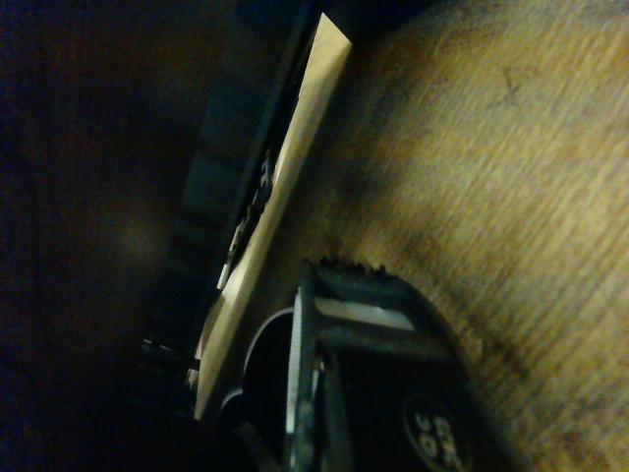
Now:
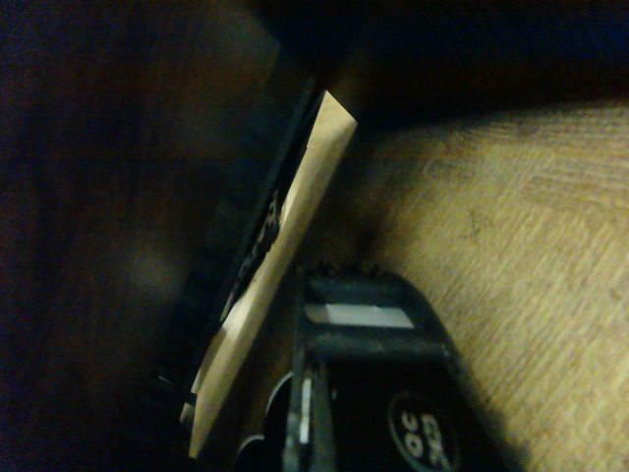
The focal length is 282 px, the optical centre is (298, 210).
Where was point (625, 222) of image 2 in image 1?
out of view
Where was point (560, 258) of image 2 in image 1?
out of view
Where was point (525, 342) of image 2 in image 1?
[607, 209]
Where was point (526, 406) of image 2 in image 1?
[615, 301]
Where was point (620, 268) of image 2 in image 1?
out of view
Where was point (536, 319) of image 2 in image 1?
[623, 171]
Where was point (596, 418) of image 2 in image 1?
out of view
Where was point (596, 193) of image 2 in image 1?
out of view
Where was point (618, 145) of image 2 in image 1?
out of view
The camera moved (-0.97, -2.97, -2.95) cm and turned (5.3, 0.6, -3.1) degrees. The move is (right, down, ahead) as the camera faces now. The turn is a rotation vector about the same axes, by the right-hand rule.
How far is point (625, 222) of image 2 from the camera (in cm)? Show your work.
Same point in image 1: out of view, so can't triangulate
Depth by eye ≈ 6.9 cm
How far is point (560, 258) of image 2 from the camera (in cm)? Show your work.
Same point in image 1: out of view, so can't triangulate
Depth by eye ≈ 8.0 cm
